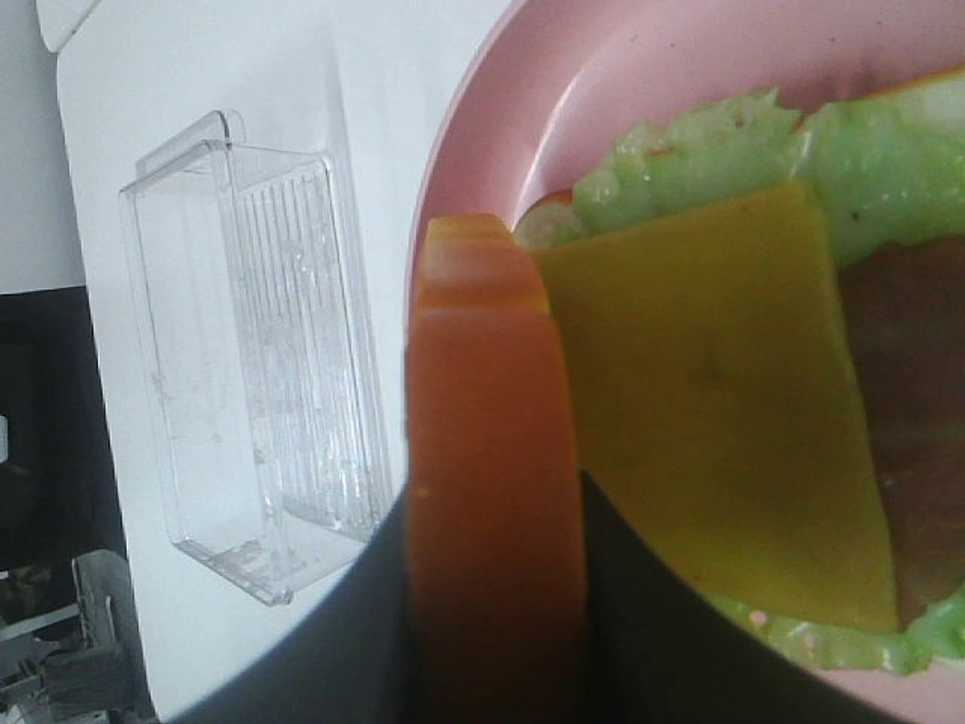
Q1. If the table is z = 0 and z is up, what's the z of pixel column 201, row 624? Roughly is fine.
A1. 0 inches.

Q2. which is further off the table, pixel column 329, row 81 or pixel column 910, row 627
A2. Pixel column 910, row 627.

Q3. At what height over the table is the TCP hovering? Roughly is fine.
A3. 4 inches.

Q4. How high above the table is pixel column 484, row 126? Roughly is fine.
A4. 1 inch.

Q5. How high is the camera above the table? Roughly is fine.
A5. 6 inches.

